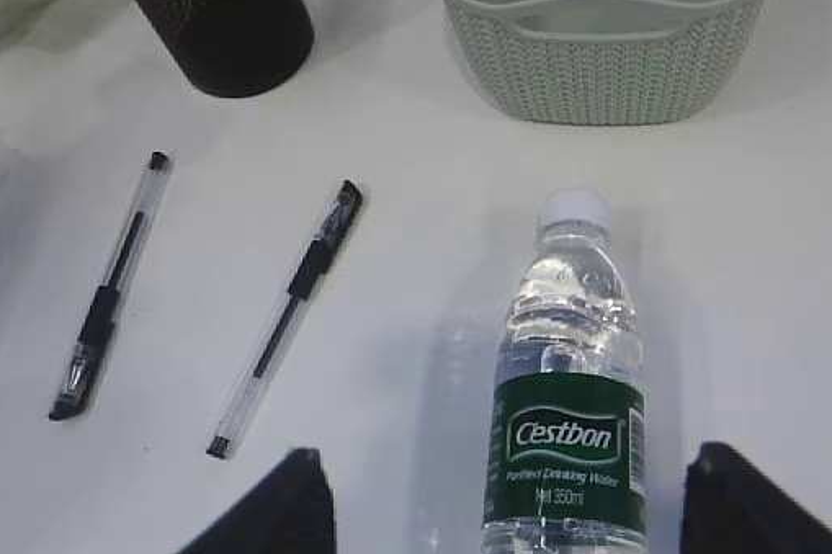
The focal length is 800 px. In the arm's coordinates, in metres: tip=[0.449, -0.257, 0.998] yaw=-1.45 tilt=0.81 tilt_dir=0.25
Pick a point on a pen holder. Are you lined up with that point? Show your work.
Pen holder: pixel (214, 7)
Going straight down, the gripper lands at: (557, 551)
Error right in the image ≈ -0.165 m
Error up in the image ≈ 0.268 m
Image right, in the arm's axes = (cos(yaw), sin(yaw)) = (cos(-1.45), sin(-1.45)) = (0.121, -0.993)
Image up, in the arm's axes = (-sin(yaw), cos(yaw)) = (0.993, 0.121)
Move = error right × image right + error up × image up = -0.165 × (0.121, -0.993) + 0.268 × (0.993, 0.121) = (0.246, 0.196) m
Goal = tip + move = (0.449, -0.257) + (0.246, 0.196) = (0.695, -0.061) m
Length of the move = √(0.246² + 0.196²) = 0.315 m
Lined up (within 0.02 m)? 0.315 ≥ 0.02, so no
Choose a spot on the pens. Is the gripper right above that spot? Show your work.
Pens: pixel (107, 290)
Going straight down, the gripper lands at: (557, 551)
Error right in the image ≈ -0.221 m
Error up in the image ≈ 0.134 m
Image right, in the arm's axes = (cos(yaw), sin(yaw)) = (cos(-1.45), sin(-1.45)) = (0.121, -0.993)
Image up, in the arm's axes = (-sin(yaw), cos(yaw)) = (0.993, 0.121)
Move = error right × image right + error up × image up = -0.221 × (0.121, -0.993) + 0.134 × (0.993, 0.121) = (0.106, 0.236) m
Goal = tip + move = (0.449, -0.257) + (0.106, 0.236) = (0.555, -0.021) m
Length of the move = √(0.106² + 0.236²) = 0.259 m
Lined up (within 0.02 m)? 0.259 ≥ 0.02, so no
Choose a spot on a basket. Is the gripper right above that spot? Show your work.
Basket: pixel (605, 38)
Going straight down, the gripper lands at: (557, 551)
Error right in the image ≈ 0.027 m
Error up in the image ≈ 0.209 m
Image right, in the arm's axes = (cos(yaw), sin(yaw)) = (cos(-1.45), sin(-1.45)) = (0.121, -0.993)
Image up, in the arm's axes = (-sin(yaw), cos(yaw)) = (0.993, 0.121)
Move = error right × image right + error up × image up = 0.027 × (0.121, -0.993) + 0.209 × (0.993, 0.121) = (0.211, -0.002) m
Goal = tip + move = (0.449, -0.257) + (0.211, -0.002) = (0.660, -0.259) m
Length of the move = √(0.211² + (-0.002)²) = 0.211 m
Lined up (within 0.02 m)? 0.211 ≥ 0.02, so no
